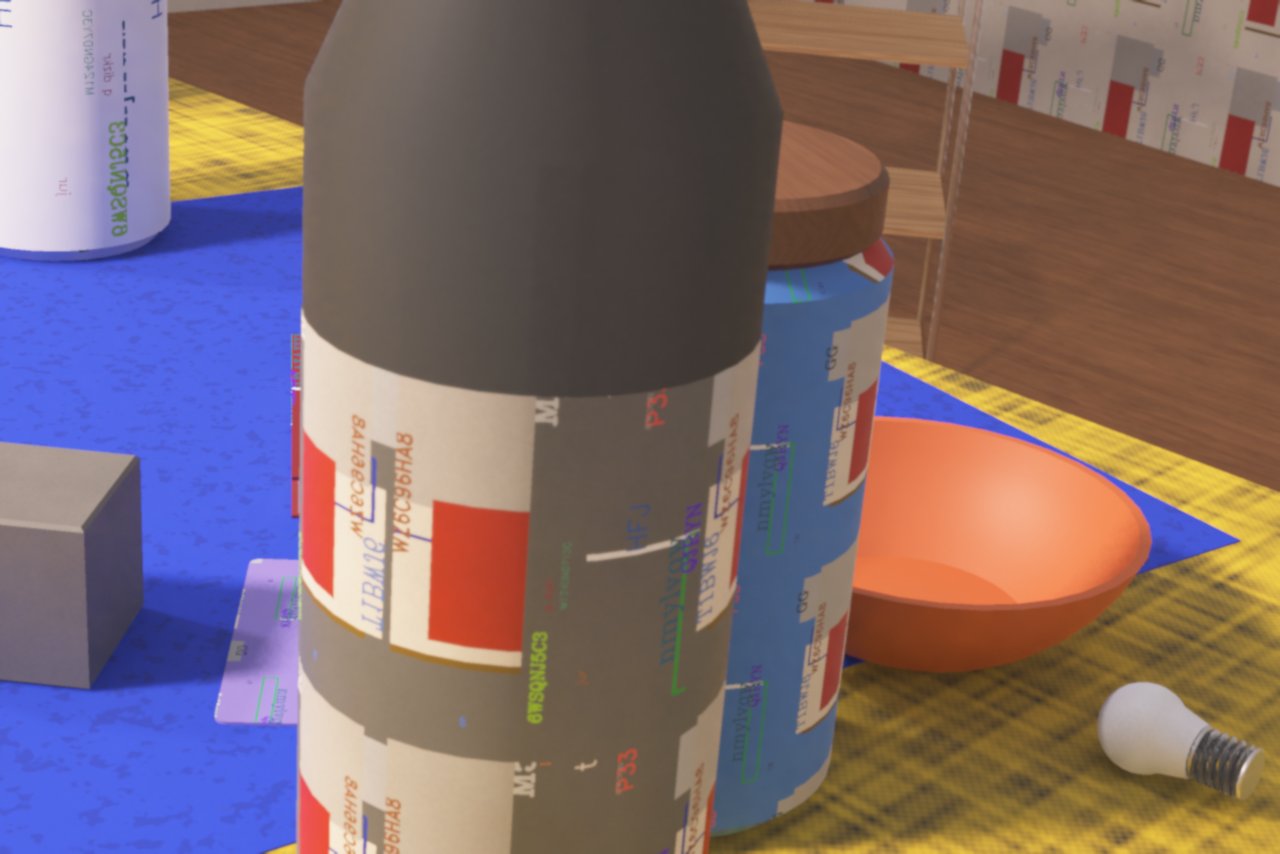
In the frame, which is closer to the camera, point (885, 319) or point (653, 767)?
point (653, 767)

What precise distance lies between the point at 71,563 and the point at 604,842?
19.9 cm

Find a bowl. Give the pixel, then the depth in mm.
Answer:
(982, 548), 591 mm

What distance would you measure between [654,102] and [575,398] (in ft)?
0.149

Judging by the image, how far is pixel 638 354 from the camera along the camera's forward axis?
12.04 inches

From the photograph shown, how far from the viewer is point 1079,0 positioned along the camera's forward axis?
3.820 meters

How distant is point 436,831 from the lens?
33.6cm

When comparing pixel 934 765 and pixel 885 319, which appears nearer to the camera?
pixel 885 319

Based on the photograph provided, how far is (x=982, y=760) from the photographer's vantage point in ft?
1.651

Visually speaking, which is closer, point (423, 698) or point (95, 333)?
point (423, 698)

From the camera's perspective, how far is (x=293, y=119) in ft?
11.472

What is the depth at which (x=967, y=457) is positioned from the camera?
1.974 ft

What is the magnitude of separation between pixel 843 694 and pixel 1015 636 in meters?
0.048

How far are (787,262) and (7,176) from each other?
451 millimetres

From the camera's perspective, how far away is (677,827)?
1.155 feet

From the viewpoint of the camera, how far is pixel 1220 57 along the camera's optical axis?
360.8 cm

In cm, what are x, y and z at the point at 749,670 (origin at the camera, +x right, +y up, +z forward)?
(2.4, -5.3, 44.1)

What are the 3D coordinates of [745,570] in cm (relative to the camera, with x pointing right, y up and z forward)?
(2.2, -3.0, 43.0)
